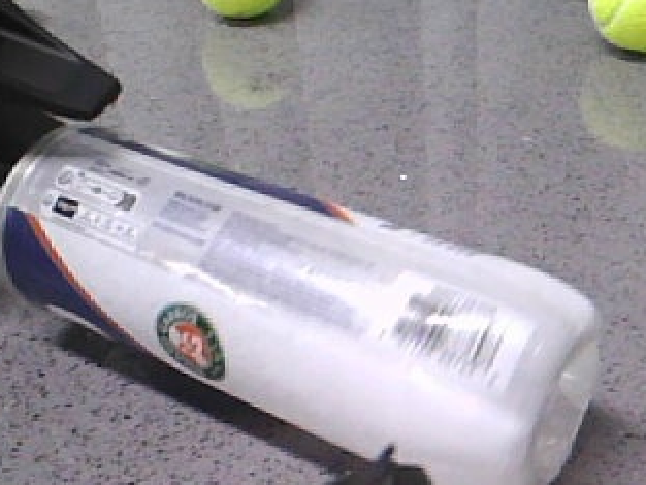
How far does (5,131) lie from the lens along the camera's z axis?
0.384 m

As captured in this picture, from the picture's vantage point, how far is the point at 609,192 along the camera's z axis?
477 mm

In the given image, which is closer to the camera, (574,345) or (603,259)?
(574,345)

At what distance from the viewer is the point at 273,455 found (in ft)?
1.129

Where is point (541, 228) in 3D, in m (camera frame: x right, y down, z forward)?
(0.098, -0.006, 0.454)

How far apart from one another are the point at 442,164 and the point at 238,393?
0.214 m

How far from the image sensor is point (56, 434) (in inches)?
14.20

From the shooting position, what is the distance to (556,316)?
0.292 m

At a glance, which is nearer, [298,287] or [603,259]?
[298,287]

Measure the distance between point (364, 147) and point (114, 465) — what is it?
0.789ft

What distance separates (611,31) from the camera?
59.1 cm

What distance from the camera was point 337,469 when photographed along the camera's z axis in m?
0.336

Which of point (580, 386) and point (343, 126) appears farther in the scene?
point (343, 126)

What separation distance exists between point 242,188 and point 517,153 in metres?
0.210

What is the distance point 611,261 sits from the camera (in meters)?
0.429

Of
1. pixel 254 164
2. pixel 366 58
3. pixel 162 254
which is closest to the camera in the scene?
pixel 162 254

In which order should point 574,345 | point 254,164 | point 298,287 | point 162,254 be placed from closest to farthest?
point 574,345
point 298,287
point 162,254
point 254,164

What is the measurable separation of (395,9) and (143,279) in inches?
16.12

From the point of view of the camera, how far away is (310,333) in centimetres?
31.0

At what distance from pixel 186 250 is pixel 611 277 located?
18.6 cm

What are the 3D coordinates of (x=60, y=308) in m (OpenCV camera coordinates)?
(-0.094, 0.024, 0.369)

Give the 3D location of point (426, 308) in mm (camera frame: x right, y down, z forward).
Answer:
(31, 20, 299)

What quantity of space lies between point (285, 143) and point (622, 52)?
0.727 ft
